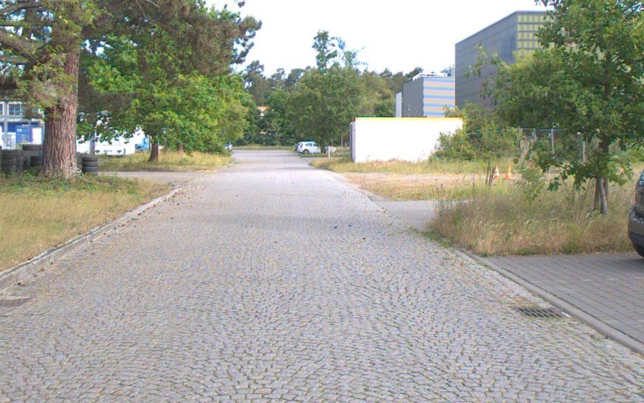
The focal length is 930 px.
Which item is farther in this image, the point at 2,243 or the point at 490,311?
the point at 2,243

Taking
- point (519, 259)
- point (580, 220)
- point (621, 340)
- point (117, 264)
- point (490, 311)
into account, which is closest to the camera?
point (621, 340)

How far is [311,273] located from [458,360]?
4519 millimetres

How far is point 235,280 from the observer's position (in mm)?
10692

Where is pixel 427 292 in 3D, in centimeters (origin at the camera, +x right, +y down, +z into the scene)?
(113, 93, 1006)

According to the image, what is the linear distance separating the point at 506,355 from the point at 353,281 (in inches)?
147

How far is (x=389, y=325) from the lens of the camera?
8.07 metres

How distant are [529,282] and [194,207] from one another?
13179mm

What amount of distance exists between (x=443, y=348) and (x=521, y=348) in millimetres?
599

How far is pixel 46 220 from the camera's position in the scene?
15.6m

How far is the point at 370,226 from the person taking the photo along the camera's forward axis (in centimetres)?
1775

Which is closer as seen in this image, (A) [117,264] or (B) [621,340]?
(B) [621,340]

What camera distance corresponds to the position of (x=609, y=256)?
43.4 feet

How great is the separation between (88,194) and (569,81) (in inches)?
454

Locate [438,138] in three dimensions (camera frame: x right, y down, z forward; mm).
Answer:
(6616, -3375, 52787)

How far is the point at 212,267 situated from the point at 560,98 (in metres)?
6.76

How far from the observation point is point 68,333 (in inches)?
308

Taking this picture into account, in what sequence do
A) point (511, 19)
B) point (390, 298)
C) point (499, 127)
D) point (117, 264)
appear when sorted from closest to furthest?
point (390, 298)
point (117, 264)
point (499, 127)
point (511, 19)

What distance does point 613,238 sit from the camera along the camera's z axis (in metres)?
14.0

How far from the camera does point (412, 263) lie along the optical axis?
12.4 m

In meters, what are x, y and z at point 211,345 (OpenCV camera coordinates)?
(-0.85, 1.05, 7.27)

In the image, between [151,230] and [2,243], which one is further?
[151,230]

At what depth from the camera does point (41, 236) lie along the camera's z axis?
13844 millimetres
